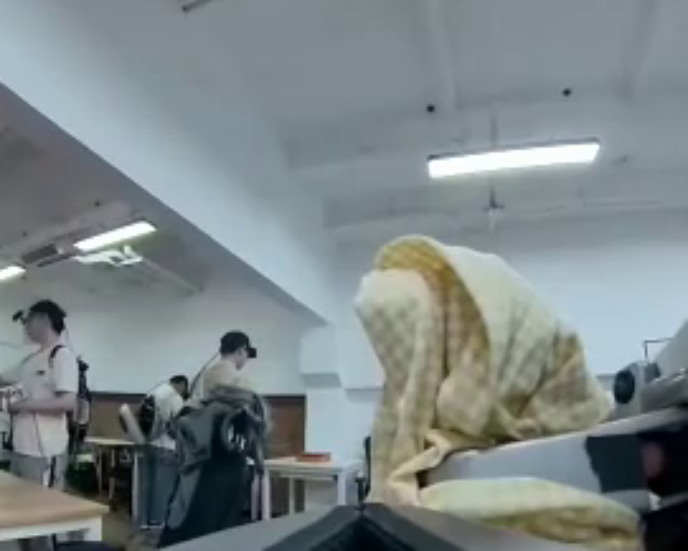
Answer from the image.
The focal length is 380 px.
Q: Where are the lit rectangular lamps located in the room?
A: On the ceiling.
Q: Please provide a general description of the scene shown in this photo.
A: The photo shows an indoor room with white walls, bright ceiling lights and several tables. A pale yellow checked cloth is draped in the foreground on the right. Several people are standing in the background on the left, some of them wearing dark headgear.
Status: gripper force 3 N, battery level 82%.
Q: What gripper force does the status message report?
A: The reported gripper force is 3 N.
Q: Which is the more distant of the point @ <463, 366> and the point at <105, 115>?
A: point at <105, 115>
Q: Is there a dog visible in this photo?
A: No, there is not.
